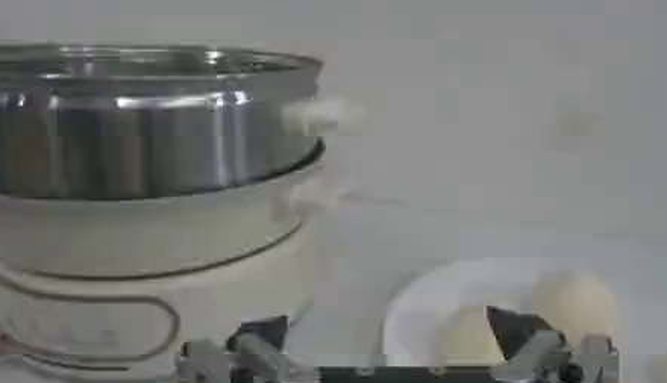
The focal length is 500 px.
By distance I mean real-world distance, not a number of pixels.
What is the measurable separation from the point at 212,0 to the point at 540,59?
45.0cm

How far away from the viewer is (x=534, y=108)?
609 millimetres

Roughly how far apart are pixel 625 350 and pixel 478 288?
0.14 metres

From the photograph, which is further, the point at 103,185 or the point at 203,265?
the point at 203,265

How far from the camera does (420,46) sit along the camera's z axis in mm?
634

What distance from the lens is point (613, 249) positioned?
1.937 ft

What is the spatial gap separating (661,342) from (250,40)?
0.61 metres

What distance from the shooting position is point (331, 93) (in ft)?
2.28

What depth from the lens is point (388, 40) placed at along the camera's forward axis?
647 mm

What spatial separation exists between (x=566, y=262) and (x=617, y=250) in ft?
0.32

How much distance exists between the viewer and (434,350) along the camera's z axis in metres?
0.40

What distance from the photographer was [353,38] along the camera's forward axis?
66.4 cm

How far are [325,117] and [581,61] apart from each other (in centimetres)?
38.4

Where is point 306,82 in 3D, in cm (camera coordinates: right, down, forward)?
(-1.9, -8.0, 37.7)

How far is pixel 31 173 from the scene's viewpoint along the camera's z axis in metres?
0.31

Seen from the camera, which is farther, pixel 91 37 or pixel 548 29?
pixel 91 37

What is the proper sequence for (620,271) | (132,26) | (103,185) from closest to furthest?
1. (103,185)
2. (620,271)
3. (132,26)

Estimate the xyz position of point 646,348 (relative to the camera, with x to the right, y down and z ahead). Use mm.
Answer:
(270, 136, 409)

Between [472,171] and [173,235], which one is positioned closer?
[173,235]

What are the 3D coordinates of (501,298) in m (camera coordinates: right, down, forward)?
(0.163, 0.104, 0.474)

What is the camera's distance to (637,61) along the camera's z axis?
1.821 feet

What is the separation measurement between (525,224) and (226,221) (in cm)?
44.7

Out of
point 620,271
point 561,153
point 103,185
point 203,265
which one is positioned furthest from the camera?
point 561,153
